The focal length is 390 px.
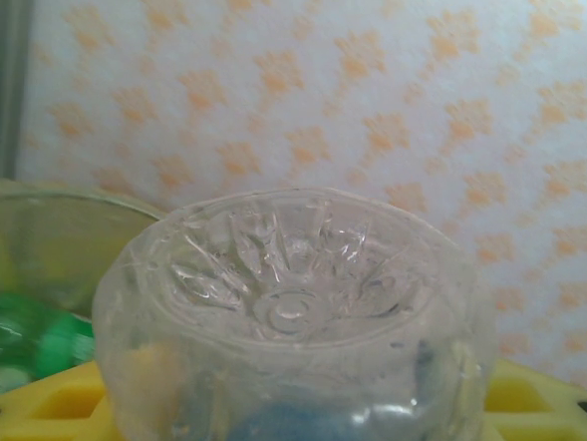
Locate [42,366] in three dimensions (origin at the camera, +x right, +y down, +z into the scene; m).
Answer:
(-0.232, 0.135, 0.361)

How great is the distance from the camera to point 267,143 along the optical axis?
0.489 metres

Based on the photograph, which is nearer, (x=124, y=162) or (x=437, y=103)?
(x=437, y=103)

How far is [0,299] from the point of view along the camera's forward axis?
1.141 feet

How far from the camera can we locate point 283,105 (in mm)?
461

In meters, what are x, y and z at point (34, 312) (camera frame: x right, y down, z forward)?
(-0.245, 0.087, 0.369)

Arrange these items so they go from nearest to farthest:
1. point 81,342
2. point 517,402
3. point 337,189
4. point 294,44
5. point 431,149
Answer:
1. point 517,402
2. point 81,342
3. point 294,44
4. point 431,149
5. point 337,189

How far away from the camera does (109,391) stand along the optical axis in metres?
0.071

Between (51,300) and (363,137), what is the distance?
0.377m

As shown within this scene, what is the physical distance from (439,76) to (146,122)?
0.354m

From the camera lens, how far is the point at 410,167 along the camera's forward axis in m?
0.480

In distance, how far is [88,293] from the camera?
0.391 meters

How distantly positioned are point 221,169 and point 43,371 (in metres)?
0.293

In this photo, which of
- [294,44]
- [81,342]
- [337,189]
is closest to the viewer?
[81,342]

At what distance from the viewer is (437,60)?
0.413m

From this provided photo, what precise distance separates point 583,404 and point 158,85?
49.5 cm

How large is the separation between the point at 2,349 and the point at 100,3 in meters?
0.367

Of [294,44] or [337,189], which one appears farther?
[337,189]

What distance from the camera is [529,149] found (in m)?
0.448

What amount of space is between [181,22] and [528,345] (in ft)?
2.167

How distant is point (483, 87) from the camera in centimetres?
42.1

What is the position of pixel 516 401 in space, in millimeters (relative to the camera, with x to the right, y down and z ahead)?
(39, 32, 68)
